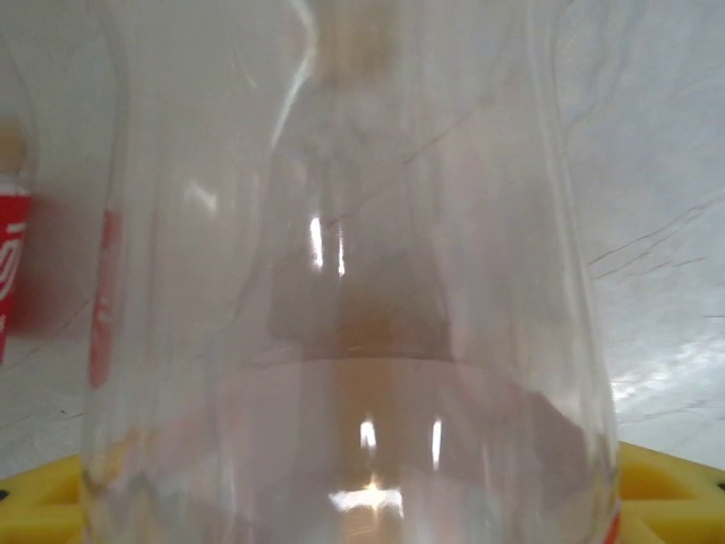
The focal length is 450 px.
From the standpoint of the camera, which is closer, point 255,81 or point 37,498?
point 37,498

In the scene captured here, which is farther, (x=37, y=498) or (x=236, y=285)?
(x=236, y=285)

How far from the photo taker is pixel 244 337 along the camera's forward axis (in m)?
0.12

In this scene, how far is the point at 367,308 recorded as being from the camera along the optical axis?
11.7 cm

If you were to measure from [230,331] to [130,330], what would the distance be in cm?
3.0

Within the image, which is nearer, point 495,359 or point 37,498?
point 37,498

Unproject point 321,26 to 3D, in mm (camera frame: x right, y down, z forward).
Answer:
(-9, -63, 112)

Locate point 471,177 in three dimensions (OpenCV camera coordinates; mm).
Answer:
(29, -24, 112)

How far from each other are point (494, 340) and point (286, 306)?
0.06 meters

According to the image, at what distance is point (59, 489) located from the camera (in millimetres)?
64

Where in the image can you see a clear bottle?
(340,340)

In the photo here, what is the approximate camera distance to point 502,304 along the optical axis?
0.12m

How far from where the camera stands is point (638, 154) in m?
0.11

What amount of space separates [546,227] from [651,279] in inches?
1.13

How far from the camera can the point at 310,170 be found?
11.7 cm

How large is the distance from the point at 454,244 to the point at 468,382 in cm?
3.5

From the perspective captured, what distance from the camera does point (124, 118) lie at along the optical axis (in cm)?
12.0

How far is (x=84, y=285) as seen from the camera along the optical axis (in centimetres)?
12.5
